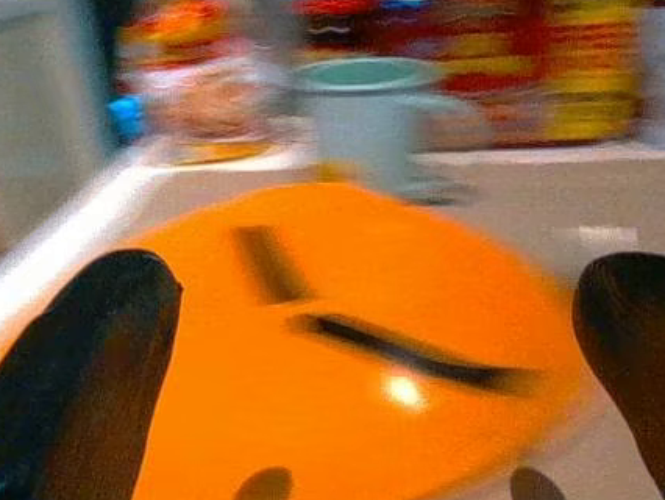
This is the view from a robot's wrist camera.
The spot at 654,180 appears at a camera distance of sixteen inches.
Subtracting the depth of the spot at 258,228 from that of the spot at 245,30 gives five inches.
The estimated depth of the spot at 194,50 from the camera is eighteen inches.
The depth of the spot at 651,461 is three inches.
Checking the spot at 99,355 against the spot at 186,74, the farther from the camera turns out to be the spot at 186,74.
